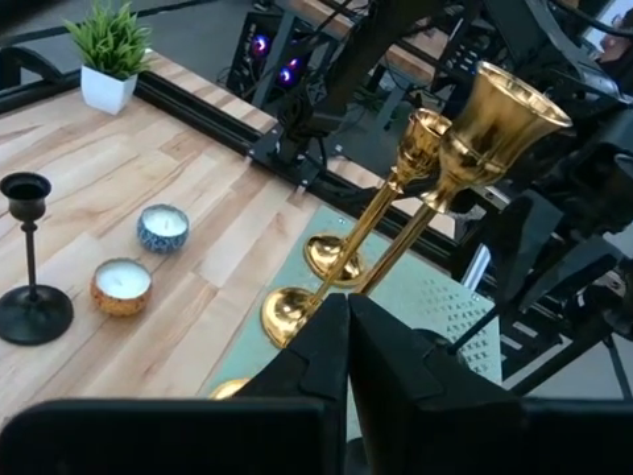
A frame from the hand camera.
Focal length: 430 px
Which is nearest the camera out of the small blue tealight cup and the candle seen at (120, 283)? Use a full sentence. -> Between the small blue tealight cup and the candle seen at (120, 283), the one closer to the camera is the candle.
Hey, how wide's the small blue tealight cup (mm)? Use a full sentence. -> The small blue tealight cup has a width of 63 mm.
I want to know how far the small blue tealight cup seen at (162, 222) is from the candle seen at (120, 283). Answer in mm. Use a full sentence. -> A string stretched from the small blue tealight cup seen at (162, 222) to the candle seen at (120, 283) would measure 112 mm.
